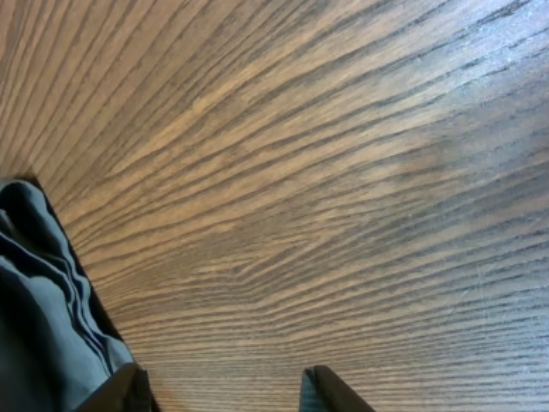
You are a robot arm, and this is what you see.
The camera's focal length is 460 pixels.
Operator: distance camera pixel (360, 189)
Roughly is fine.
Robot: about 167 mm
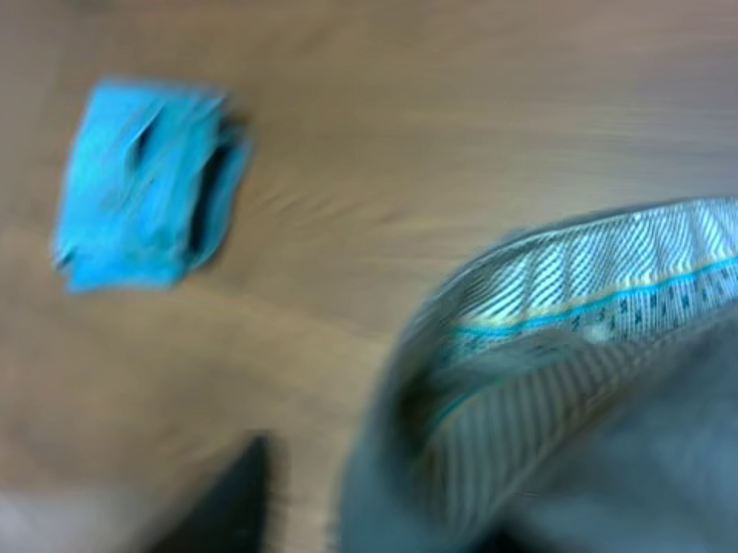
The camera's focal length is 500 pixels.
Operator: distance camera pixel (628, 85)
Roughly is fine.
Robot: about 427 mm
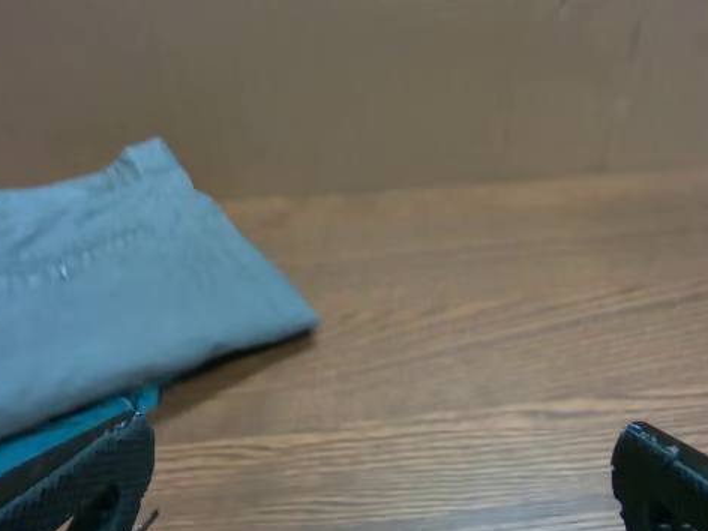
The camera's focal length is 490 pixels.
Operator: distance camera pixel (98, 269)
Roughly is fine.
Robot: about 379 mm
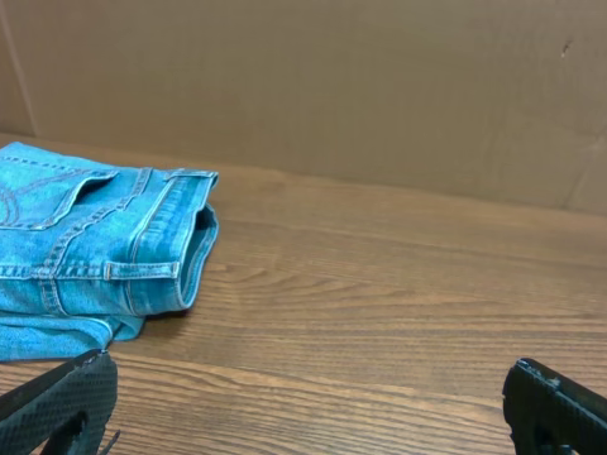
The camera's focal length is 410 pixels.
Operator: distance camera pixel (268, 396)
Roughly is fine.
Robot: about 283 mm
